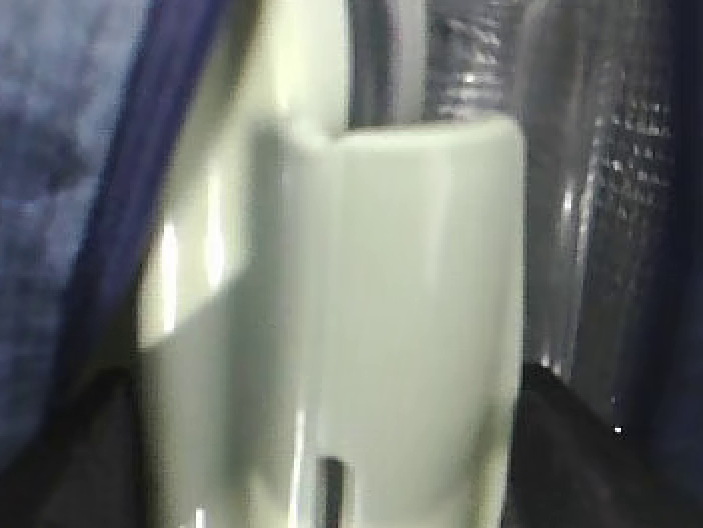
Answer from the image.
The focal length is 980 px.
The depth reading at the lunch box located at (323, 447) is 9.9 centimetres.
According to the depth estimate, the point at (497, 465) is 11.1 centimetres from the camera.
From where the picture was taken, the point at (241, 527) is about 10.9 centimetres away.
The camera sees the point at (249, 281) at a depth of 10.4 centimetres.
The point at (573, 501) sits 9.2 centimetres from the camera.
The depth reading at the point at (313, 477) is 10.0 centimetres.
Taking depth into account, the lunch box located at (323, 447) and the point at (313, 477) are 0.4 centimetres apart.
